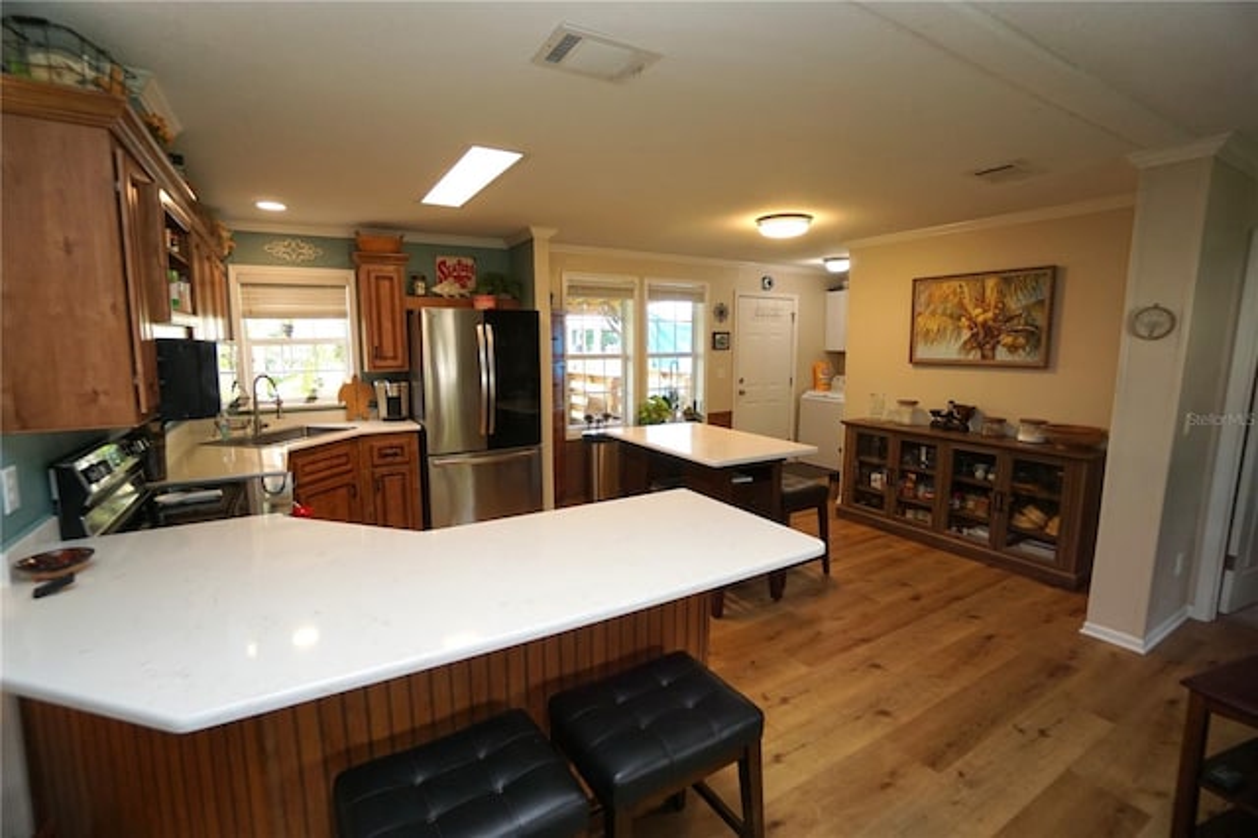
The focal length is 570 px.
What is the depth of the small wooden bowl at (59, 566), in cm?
140.1
